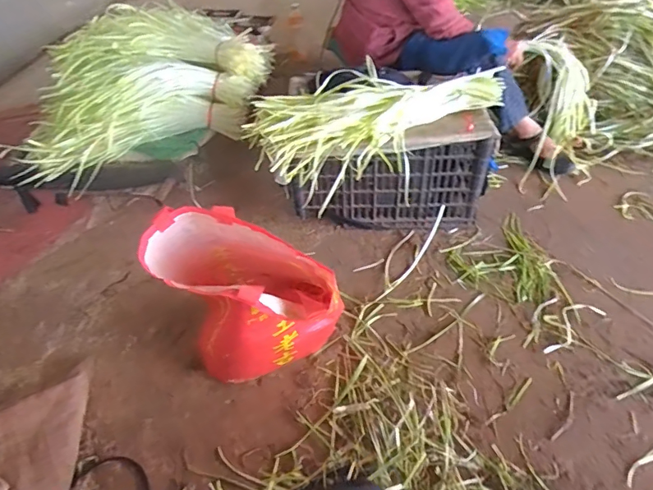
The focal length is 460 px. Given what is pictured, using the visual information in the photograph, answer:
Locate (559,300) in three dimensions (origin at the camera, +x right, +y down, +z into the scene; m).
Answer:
(0.558, 0.132, 1.088)

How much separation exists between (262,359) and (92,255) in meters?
0.627

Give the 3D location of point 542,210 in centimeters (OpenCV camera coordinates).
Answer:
(62.8, -10.1, 132.0)

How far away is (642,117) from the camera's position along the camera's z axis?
1.441 metres

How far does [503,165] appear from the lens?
59.06 inches

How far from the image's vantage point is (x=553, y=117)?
57.61 inches

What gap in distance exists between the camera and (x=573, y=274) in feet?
3.768

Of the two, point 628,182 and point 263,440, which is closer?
point 263,440

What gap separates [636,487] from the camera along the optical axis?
0.805 m

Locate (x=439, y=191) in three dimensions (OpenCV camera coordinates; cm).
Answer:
(29.5, -14.1, 119.8)

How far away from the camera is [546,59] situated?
1.439m

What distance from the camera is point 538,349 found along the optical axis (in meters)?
0.993

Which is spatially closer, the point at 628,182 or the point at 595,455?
the point at 595,455

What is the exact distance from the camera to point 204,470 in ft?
2.803

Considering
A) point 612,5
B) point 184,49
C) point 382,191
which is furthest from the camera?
point 612,5

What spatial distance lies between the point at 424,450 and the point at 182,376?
0.510 metres

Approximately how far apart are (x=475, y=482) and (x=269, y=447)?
0.378m

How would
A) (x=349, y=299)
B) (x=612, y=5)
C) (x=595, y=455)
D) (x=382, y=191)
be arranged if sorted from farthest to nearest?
(x=612, y=5) > (x=382, y=191) > (x=349, y=299) > (x=595, y=455)

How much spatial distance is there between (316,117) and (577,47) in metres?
0.975

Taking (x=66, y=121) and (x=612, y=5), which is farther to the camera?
(x=612, y=5)

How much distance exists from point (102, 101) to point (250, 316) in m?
0.804

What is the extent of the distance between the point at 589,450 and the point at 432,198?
659 mm

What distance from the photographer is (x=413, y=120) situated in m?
1.109
